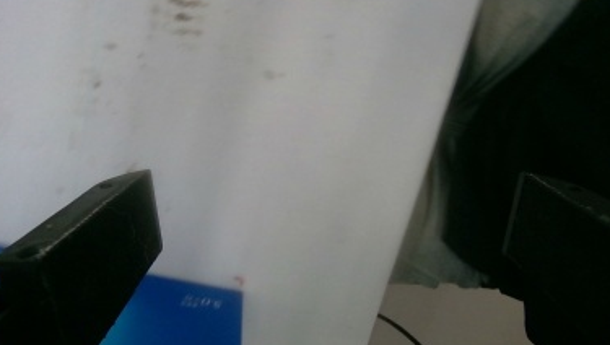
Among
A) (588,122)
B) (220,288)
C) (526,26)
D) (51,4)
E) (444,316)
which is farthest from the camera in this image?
(444,316)

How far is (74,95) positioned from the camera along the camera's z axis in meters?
0.273

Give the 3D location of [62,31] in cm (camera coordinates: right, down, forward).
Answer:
(-18.5, -10.8, 26.3)

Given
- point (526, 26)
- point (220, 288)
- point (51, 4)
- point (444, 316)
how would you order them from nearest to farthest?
point (51, 4) < point (220, 288) < point (526, 26) < point (444, 316)

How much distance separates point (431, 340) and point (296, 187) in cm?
108.0

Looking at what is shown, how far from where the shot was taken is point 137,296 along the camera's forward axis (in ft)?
0.914

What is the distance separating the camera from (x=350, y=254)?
1.124 feet

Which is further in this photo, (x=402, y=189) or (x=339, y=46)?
(x=402, y=189)

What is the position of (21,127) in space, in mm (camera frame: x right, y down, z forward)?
(-225, -35, 272)

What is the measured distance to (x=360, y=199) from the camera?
33.2 cm

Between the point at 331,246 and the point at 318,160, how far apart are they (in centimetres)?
8.5

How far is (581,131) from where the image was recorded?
36.1 centimetres

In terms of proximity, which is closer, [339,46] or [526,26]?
[339,46]

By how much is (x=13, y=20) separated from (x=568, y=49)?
20.73 inches

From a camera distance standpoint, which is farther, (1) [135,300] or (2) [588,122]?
(2) [588,122]

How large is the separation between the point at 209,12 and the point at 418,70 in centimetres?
18.5

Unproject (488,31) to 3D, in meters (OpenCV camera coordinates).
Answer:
(0.209, -0.161, 0.405)

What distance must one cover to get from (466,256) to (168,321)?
359 millimetres

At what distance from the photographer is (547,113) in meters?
0.379

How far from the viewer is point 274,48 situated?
291 millimetres

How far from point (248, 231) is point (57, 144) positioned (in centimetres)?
17.2

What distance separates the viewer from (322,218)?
0.330 metres

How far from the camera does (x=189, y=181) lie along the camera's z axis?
303 mm
